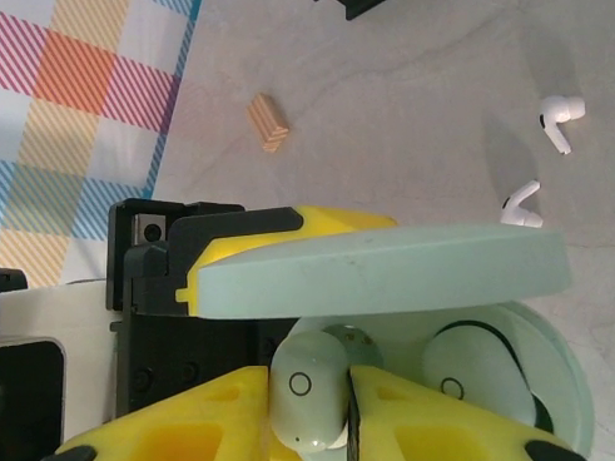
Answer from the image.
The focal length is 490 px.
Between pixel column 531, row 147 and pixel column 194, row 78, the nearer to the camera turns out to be pixel column 531, row 147.
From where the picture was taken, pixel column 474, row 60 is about 12.7in away.
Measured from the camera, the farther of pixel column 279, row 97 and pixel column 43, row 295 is pixel column 279, row 97.
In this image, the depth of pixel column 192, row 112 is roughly 24.5in.
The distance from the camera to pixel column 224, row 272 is 2.8in.
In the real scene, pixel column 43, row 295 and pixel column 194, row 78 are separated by 21.7in, point to point.
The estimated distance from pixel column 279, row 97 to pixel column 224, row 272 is 17.1in.
